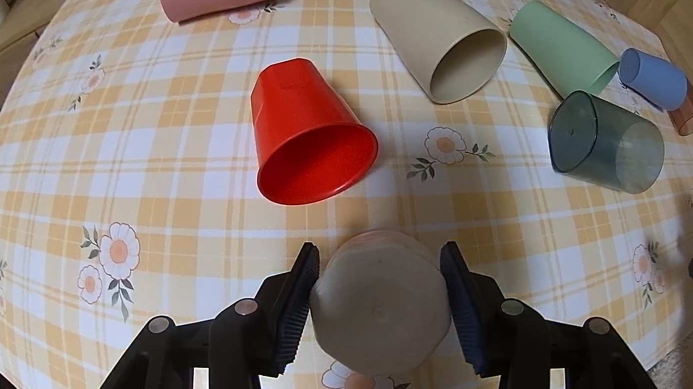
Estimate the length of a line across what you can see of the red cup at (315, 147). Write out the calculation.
Real size ≈ 8.3 cm
Endpoints: (309, 60), (320, 200)
Size in the image = √((320 - 309)² + (200 - 60)²) = 140 px
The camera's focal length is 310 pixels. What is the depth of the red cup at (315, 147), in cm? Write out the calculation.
Depth = focal length · real size / size in the image = 310 · 8.3 / 140 = 18.4 cm
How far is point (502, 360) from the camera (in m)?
0.061
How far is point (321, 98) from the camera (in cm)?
14.9
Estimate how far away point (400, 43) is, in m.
0.214
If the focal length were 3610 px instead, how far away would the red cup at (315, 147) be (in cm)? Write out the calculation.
Depth = focal length · real size / size in the image = 3610 · 8.3 / 140 = 214.0 cm
